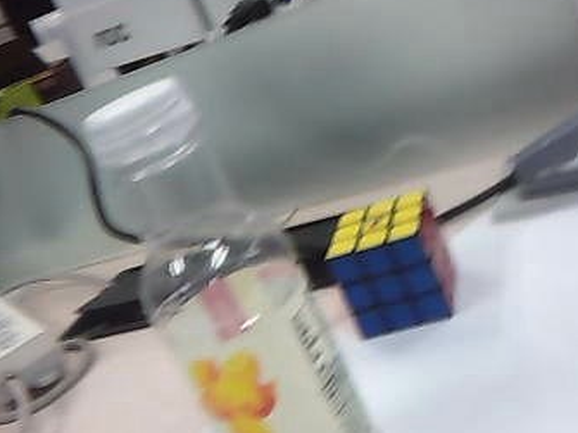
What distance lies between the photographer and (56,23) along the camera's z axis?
990mm

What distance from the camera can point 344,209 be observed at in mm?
659

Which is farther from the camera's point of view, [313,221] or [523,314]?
[313,221]

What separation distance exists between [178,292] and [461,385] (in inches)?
6.61

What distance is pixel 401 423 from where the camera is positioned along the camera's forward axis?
0.385 metres

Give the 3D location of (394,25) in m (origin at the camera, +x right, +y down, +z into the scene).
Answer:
(0.081, -0.147, 0.596)

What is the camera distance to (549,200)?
0.513 m

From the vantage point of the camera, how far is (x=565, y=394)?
1.166ft

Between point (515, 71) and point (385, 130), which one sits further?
point (385, 130)

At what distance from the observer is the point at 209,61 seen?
65.7 centimetres

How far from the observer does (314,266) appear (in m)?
0.559

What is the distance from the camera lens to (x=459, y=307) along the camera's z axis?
451 millimetres

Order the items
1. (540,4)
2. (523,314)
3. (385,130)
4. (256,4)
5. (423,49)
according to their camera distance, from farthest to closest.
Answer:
(256,4), (385,130), (423,49), (540,4), (523,314)

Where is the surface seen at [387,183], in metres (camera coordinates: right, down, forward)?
(0.084, -0.028, 0.664)

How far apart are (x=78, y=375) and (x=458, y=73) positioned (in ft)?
1.187

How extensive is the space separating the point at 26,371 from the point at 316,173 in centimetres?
28.2

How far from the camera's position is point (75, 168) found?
0.747 meters

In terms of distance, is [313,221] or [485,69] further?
[313,221]

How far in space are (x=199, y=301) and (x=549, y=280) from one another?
0.751 ft

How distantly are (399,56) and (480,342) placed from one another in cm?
27.2

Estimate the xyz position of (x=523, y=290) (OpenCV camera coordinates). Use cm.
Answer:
(13.1, 4.2, 43.8)

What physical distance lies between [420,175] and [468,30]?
0.423ft

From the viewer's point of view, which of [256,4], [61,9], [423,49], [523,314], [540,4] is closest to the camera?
[523,314]
